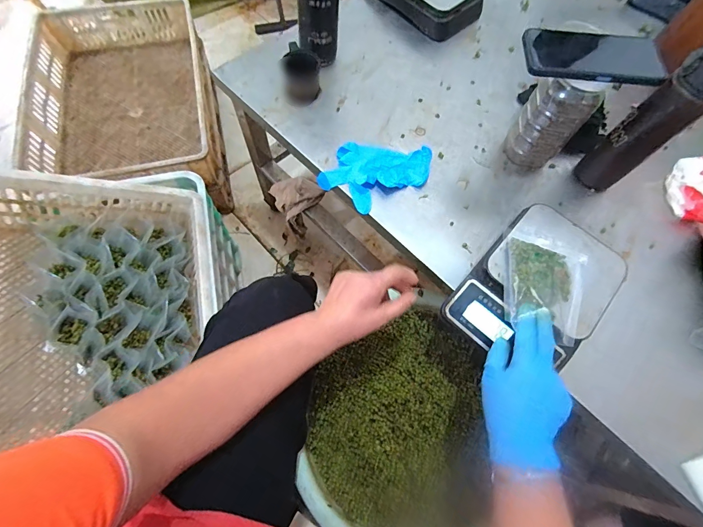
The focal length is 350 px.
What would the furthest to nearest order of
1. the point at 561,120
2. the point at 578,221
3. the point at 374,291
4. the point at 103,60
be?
the point at 103,60, the point at 578,221, the point at 561,120, the point at 374,291

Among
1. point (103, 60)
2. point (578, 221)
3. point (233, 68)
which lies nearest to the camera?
point (578, 221)

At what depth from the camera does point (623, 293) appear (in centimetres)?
49.9

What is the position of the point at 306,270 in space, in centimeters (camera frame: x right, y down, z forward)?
(-12.5, 1.8, 96.9)

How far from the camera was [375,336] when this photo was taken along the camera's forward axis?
0.596m

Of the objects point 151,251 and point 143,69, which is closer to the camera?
point 151,251

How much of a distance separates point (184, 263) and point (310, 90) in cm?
39.1

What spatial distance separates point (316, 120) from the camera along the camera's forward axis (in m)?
0.578

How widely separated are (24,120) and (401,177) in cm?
90.2

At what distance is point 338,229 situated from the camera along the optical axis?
760 mm

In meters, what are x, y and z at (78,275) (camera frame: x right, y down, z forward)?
(-0.437, 0.019, 0.559)

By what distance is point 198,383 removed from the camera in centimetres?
32.2

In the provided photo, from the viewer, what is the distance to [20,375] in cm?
56.5

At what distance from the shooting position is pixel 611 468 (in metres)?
0.605

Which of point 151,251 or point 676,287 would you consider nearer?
point 676,287

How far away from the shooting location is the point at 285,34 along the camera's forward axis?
65.6 centimetres

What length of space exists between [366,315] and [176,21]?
1.122m

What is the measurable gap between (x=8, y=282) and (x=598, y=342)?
36.86 inches

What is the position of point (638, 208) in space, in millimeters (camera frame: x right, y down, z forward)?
(453, -87, 546)

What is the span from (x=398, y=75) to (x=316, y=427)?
61.7 centimetres

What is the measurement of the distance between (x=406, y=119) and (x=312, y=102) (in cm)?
16.2

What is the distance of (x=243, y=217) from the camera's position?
99.9 centimetres

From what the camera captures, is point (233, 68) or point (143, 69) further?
point (143, 69)
